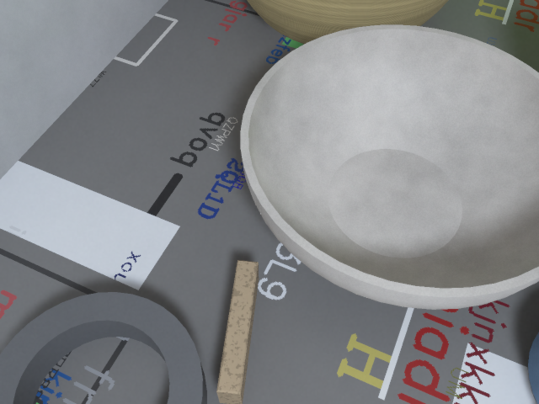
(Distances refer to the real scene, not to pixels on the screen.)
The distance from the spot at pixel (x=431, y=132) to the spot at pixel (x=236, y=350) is 20.7 cm.
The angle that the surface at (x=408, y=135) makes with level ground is 29 degrees.
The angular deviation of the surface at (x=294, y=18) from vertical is 20 degrees.
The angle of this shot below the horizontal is 55 degrees.
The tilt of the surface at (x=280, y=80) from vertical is 7 degrees.
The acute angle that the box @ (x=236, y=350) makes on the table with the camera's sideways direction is 84 degrees.
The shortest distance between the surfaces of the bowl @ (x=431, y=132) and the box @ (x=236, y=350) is 2.1 cm.
